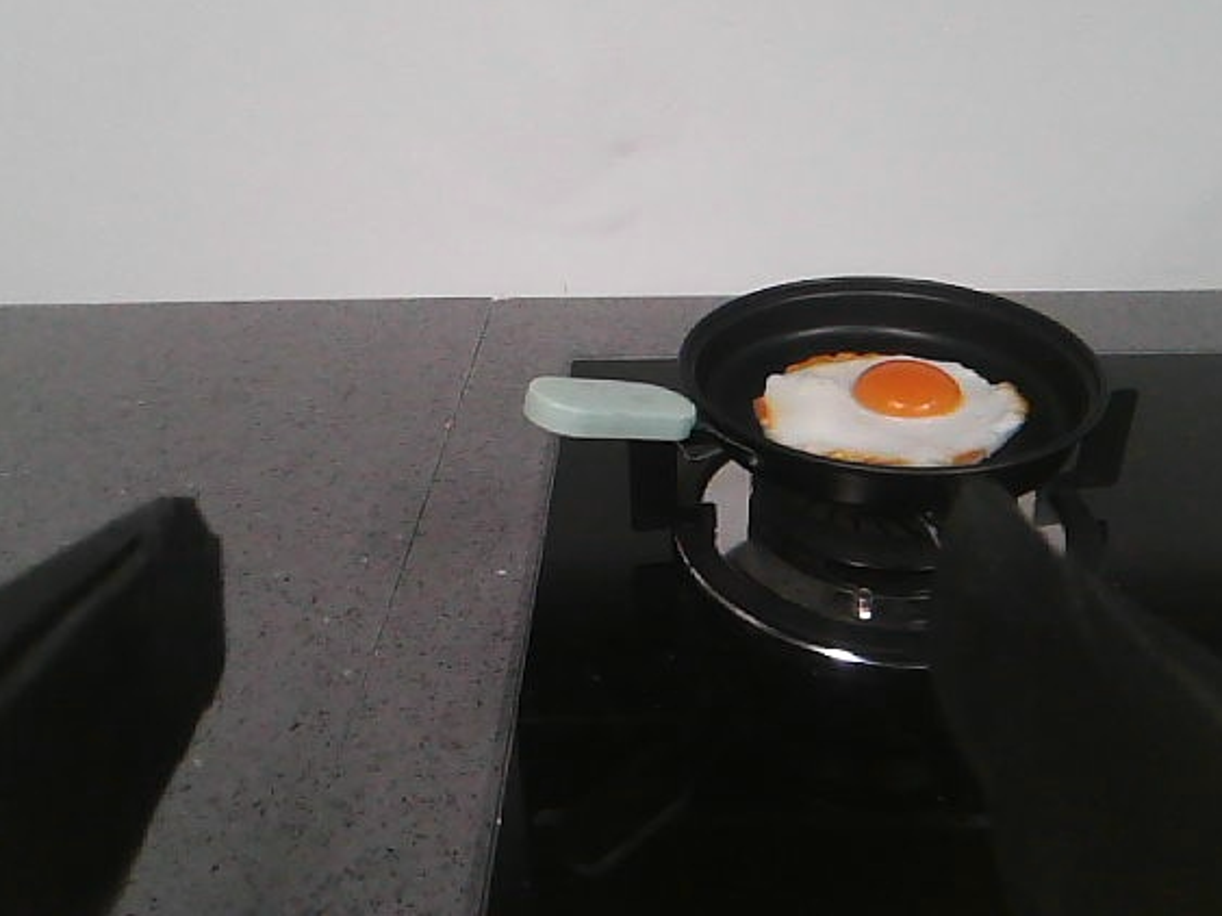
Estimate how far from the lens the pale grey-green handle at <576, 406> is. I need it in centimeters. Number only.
35.4

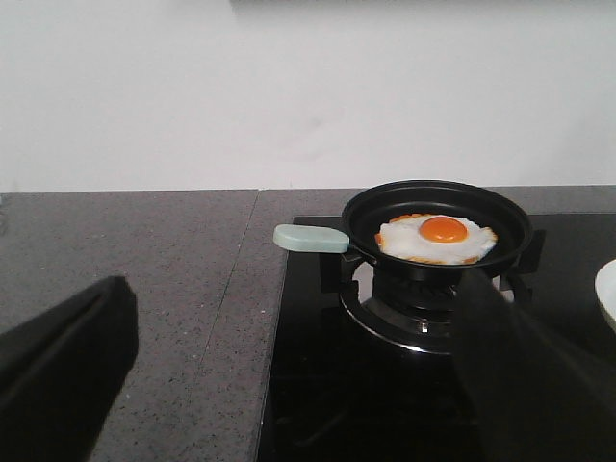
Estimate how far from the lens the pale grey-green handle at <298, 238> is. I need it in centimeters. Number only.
35.3

